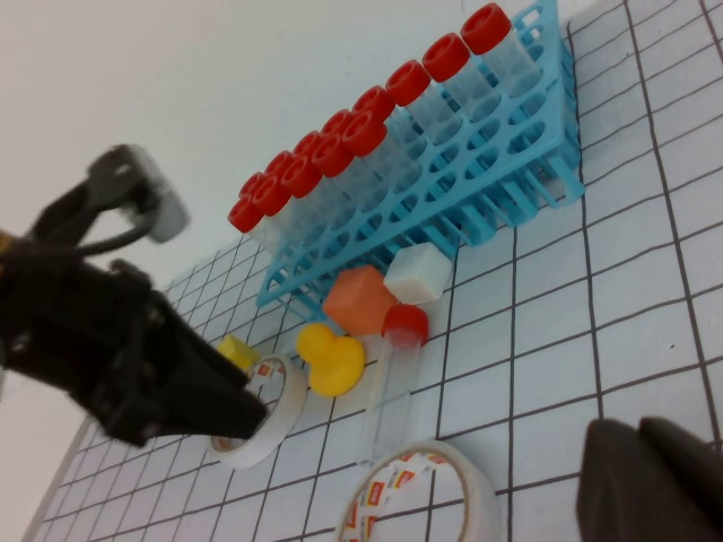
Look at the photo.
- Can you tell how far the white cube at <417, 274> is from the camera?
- about 42.8 centimeters
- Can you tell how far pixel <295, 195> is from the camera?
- about 47.7 centimeters
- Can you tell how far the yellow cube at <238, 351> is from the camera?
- about 54.2 centimeters
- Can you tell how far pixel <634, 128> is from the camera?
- about 41.0 centimeters
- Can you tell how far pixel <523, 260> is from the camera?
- about 40.5 centimeters
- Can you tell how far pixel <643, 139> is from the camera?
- about 39.9 centimeters
